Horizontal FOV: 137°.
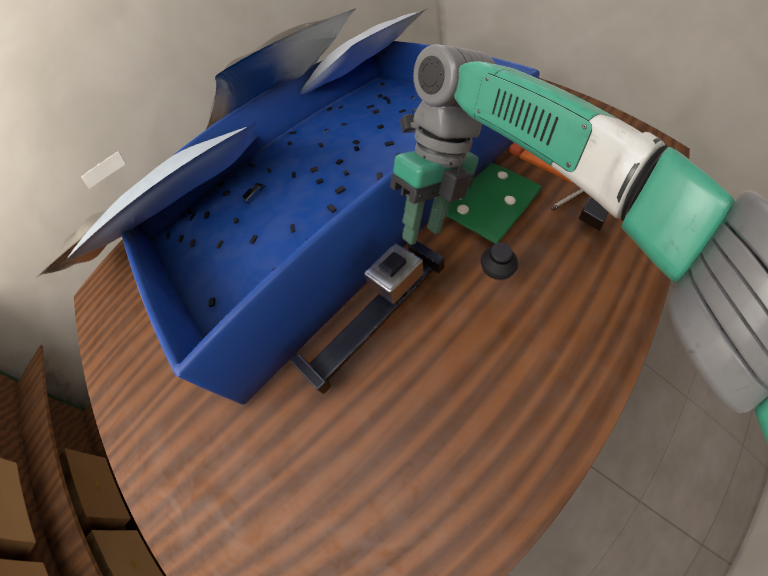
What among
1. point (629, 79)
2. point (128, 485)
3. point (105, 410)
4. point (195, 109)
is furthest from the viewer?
point (629, 79)

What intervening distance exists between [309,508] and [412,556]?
6.34 inches

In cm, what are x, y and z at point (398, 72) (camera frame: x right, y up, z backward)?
(4.9, 72.7, -91.5)

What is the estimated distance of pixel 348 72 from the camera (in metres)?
0.89

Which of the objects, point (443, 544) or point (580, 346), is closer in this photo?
point (443, 544)

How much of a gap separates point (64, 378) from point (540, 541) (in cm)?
225.8

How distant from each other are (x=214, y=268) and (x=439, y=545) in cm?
65.6

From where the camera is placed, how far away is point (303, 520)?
369 millimetres

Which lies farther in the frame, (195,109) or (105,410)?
(195,109)

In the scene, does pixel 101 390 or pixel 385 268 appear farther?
pixel 101 390

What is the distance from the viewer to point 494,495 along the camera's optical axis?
0.35 meters

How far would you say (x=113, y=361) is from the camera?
1.852 ft

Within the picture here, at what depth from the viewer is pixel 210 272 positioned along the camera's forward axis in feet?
2.04

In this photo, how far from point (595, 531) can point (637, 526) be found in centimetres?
19.9

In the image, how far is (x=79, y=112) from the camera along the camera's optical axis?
0.65 m

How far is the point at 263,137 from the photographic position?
82.7 cm

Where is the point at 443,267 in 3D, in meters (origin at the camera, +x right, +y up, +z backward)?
(0.098, 0.034, -0.523)

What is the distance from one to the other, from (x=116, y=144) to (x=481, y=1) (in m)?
2.05

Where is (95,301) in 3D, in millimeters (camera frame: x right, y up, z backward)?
(-862, -40, -686)

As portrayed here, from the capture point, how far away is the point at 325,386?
437mm

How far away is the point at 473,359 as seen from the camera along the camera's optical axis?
0.46m

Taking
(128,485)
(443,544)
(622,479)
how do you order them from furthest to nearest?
1. (622,479)
2. (128,485)
3. (443,544)

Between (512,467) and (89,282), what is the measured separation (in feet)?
4.04
